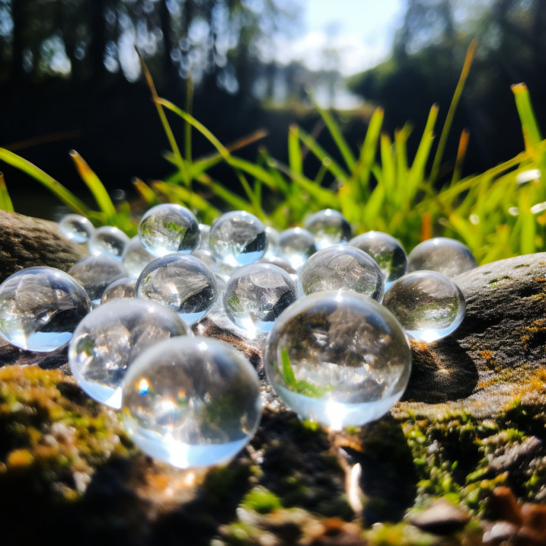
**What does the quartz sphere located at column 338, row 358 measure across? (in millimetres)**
Looks like 24 mm.

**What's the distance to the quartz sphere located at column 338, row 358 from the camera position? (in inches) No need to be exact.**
About 4 in.

